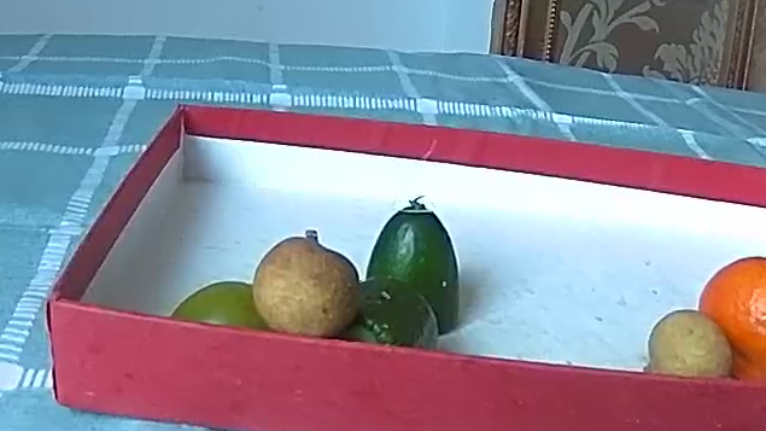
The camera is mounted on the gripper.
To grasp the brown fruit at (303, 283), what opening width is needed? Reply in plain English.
The estimated width of the brown fruit at (303, 283) is 2.6 centimetres.

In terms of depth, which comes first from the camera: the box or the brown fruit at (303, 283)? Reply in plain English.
Checking the box against the brown fruit at (303, 283), the one with less depth is the brown fruit.

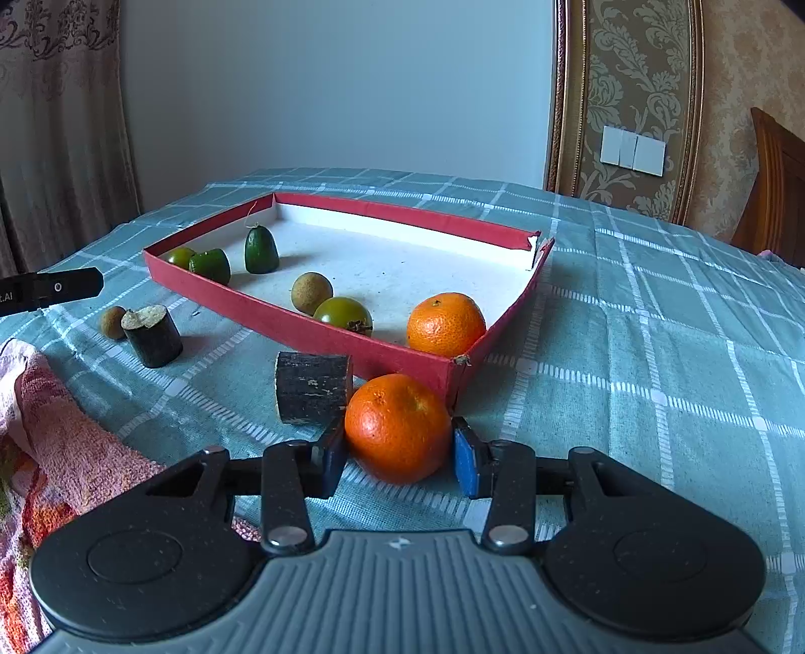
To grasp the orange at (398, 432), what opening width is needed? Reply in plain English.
The estimated width of the orange at (398, 432) is 3.8 centimetres.

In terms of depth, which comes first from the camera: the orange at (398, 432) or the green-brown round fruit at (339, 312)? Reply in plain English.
Checking the orange at (398, 432) against the green-brown round fruit at (339, 312), the one with less depth is the orange.

